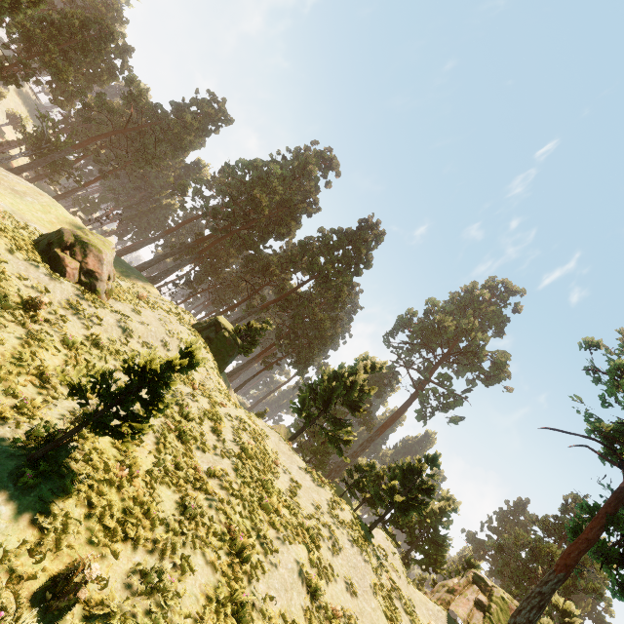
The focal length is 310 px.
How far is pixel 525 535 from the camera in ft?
133

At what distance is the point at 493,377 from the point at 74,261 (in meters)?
59.9

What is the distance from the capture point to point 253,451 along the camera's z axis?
1428cm

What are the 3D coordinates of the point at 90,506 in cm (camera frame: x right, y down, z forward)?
(-448, 393, 630)

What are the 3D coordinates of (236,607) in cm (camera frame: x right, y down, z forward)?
(-169, 664, 700)

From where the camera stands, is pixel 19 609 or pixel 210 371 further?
pixel 210 371

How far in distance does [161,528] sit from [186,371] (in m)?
3.69

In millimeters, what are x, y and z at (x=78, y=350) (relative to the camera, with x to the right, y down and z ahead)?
(-8397, 1385, 11219)

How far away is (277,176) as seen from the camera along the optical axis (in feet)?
171

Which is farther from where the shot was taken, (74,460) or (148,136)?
(148,136)

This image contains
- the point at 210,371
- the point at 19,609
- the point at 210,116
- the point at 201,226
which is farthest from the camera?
the point at 201,226

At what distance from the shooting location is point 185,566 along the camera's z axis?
674 cm

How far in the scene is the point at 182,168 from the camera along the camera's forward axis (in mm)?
76812

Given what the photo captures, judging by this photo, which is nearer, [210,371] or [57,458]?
[57,458]

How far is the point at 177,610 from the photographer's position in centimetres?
596

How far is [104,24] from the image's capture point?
4156 centimetres

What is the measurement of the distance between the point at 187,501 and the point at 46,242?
570 inches

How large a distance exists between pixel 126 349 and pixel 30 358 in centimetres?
460

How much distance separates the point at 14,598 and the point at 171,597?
8.51ft

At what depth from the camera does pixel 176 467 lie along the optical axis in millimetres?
9711

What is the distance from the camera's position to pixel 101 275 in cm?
1508

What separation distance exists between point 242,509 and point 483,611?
66.0 feet

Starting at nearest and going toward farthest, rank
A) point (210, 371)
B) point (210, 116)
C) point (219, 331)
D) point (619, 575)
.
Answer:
1. point (619, 575)
2. point (210, 371)
3. point (219, 331)
4. point (210, 116)
